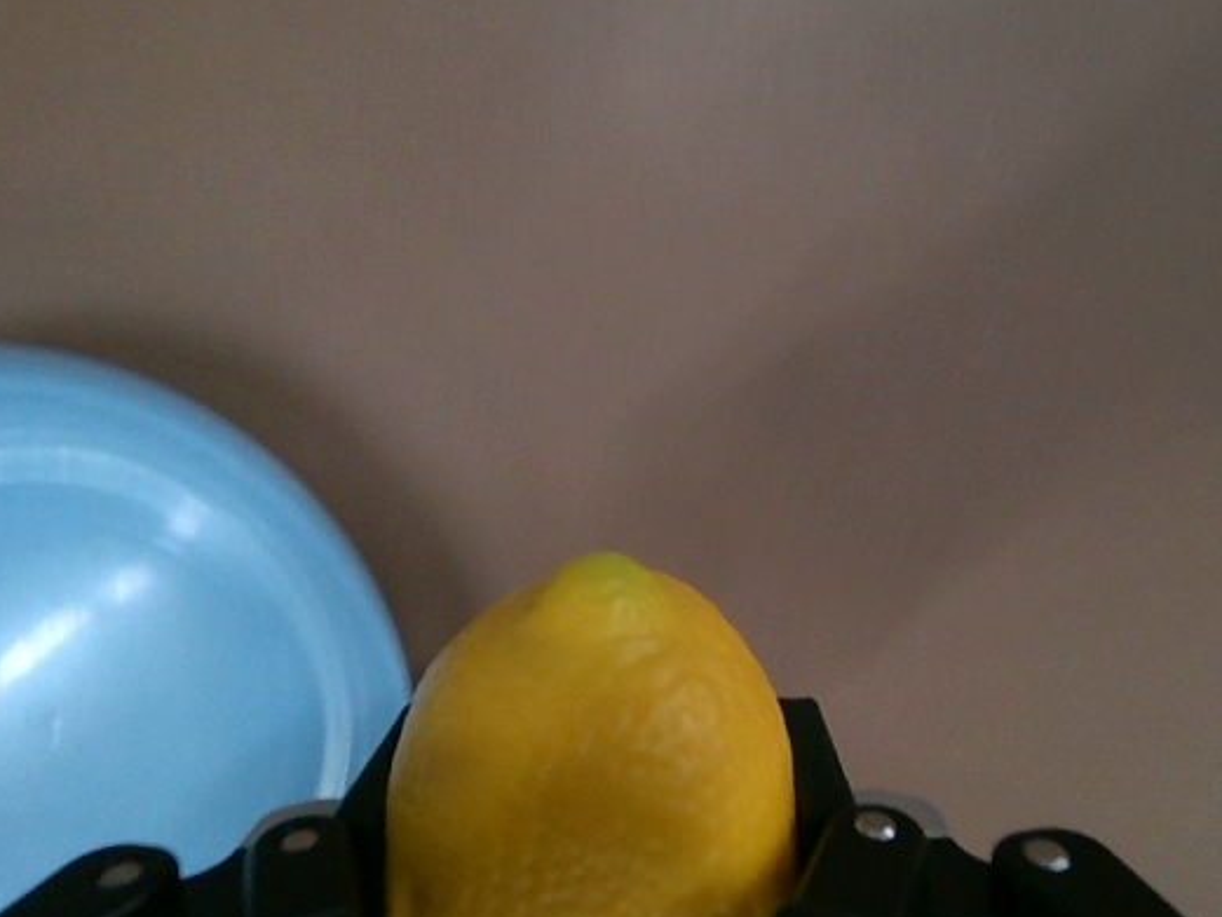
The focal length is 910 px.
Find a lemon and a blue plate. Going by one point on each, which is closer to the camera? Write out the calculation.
Lemon: pixel (594, 779), depth ≈ 11.1 cm
Blue plate: pixel (160, 657), depth ≈ 22.6 cm
Depths: 11.1 < 22.6
Closer to the camera: lemon
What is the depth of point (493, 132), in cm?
23.0
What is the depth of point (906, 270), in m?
0.241
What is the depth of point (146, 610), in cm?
22.4
